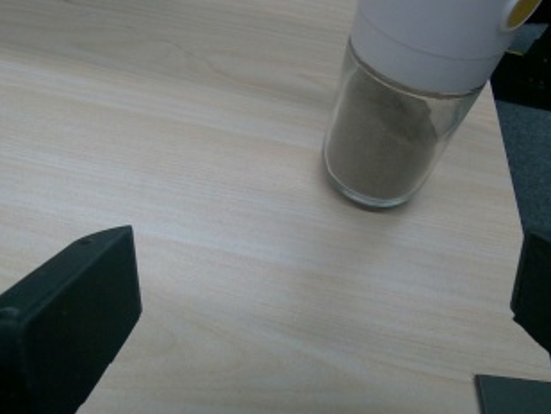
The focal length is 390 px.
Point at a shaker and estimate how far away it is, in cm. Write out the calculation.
Location: (402, 113)
Edges: (349, 37), (466, 112)
Apparent size = √((466 − 349)² + (112 − 37)²) = 139 px
Real size ≈ 5.4 cm
Distance = focal length × real size ÷ apparent size = 390 × 5.4 ÷ 139 = 15.2 cm
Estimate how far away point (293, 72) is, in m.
0.26
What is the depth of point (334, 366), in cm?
15.2
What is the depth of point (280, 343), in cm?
15.5
